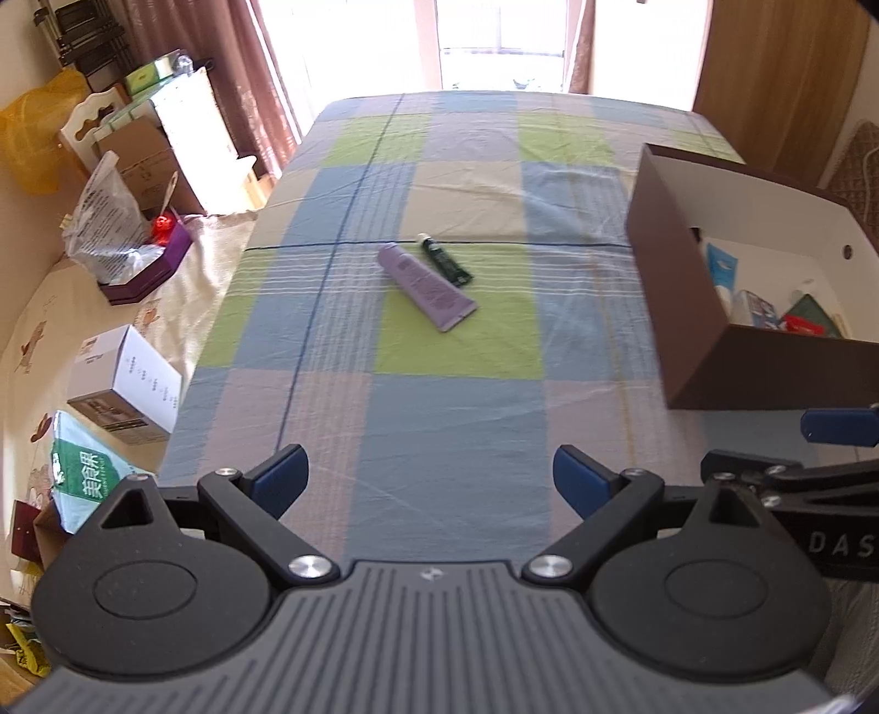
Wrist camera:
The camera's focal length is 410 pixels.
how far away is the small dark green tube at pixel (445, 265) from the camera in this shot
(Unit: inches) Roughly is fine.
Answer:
That's 16 in.
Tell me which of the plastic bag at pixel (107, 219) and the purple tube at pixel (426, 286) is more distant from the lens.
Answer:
The plastic bag is the more distant one.
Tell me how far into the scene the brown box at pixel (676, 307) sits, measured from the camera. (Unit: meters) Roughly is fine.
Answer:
I'd estimate 0.30 m.
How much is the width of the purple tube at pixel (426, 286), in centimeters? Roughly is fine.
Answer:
Close to 4 cm.
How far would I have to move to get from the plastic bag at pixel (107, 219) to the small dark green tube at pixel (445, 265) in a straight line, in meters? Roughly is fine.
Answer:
Roughly 1.01 m.
